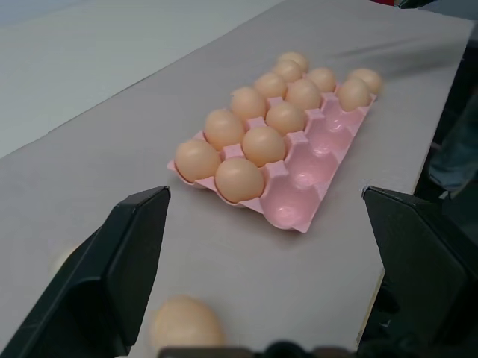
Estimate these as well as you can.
the egg at (x=240, y=179) - width ... 3.9 centimetres
